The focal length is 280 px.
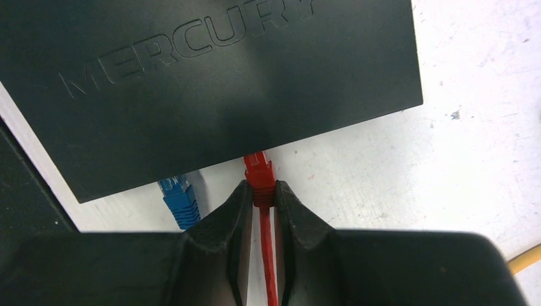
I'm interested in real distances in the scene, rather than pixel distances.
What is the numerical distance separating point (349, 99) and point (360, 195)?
0.218ft

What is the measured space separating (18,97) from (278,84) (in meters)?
0.108

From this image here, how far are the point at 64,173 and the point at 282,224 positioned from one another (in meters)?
0.108

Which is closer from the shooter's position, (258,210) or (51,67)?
(51,67)

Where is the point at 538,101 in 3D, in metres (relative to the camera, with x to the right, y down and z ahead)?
(0.152, -0.029, 0.154)

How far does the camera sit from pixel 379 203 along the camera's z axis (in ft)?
0.534

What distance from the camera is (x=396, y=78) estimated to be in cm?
11.9

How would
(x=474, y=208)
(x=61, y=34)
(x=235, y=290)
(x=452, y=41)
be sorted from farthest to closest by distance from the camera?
(x=474, y=208) > (x=452, y=41) > (x=61, y=34) > (x=235, y=290)

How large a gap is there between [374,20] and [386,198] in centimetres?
10.0

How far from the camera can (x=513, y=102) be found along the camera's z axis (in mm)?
153

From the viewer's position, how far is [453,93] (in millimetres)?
151

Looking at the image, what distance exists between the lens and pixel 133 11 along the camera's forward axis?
10.3 cm

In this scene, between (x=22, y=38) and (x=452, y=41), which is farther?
(x=452, y=41)

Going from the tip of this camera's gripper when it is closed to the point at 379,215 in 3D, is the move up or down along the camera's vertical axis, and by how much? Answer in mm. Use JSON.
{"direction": "down", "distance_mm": 19}

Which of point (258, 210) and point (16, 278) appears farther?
point (258, 210)

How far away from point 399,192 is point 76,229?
0.621ft

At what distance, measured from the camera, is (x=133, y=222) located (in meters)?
0.159

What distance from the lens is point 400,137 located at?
15.5 centimetres

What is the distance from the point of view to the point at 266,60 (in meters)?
0.110

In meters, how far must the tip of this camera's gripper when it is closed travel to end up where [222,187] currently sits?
0.024

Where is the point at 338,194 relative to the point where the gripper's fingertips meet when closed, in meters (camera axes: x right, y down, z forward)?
(0.044, 0.006, 0.011)

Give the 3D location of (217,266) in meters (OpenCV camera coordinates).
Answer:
(-0.009, 0.019, 0.047)

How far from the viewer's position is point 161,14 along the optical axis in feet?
0.338

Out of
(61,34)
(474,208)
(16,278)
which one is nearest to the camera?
(16,278)

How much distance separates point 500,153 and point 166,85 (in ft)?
0.607

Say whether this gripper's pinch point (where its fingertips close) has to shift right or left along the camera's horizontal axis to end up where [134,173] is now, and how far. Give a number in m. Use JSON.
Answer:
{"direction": "left", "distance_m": 0.058}

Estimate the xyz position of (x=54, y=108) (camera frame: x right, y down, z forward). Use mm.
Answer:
(-90, -19, 114)
